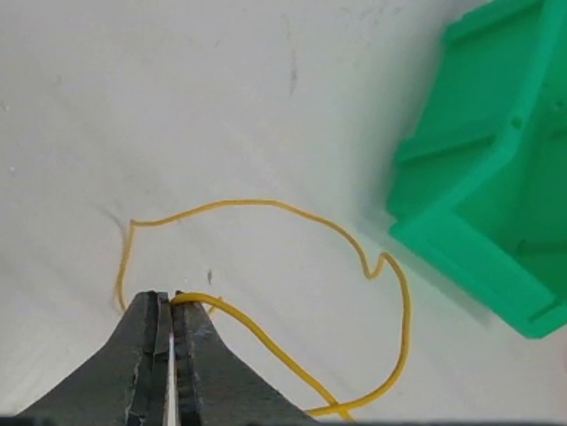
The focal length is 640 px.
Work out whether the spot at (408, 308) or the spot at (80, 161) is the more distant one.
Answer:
The spot at (408, 308)
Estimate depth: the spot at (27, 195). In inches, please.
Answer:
10.3 in
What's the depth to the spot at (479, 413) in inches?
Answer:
15.9 in
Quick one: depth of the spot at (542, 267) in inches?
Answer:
15.7 in
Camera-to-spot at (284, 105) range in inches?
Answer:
13.8 in
